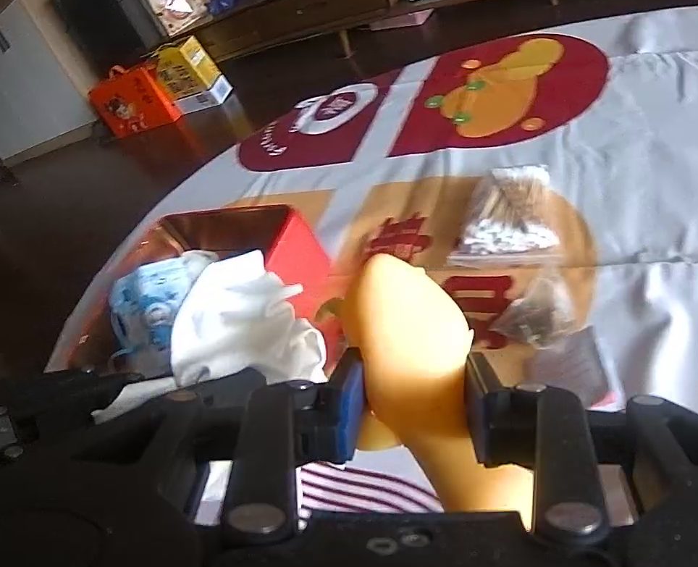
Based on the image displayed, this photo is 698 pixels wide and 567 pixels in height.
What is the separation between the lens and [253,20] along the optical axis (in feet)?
6.262

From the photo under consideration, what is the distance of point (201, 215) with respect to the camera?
0.476 meters

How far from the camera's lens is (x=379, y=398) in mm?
132

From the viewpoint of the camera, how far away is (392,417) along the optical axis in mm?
131

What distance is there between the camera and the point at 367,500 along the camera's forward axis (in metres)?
0.298

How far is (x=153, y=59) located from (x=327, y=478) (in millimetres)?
2220

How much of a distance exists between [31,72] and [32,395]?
326.9 cm

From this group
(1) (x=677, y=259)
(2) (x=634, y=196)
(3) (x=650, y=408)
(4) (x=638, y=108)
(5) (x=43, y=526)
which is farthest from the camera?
(4) (x=638, y=108)

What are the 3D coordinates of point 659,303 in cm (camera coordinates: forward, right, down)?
(28.4, 18.3, 1.5)

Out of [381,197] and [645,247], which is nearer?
[645,247]

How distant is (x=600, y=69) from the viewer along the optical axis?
0.463 metres

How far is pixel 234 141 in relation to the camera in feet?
6.160

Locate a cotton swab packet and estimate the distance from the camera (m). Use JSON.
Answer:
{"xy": [505, 221], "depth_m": 0.367}

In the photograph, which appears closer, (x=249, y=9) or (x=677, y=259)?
(x=677, y=259)

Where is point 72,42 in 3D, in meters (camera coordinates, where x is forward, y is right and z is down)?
(2.451, -1.552, -1.251)

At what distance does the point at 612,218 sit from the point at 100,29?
8.453 feet

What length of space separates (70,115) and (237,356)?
3.215 meters

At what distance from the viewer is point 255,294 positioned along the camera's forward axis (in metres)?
0.230

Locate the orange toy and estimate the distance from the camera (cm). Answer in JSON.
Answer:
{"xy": [410, 322], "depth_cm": 13.8}
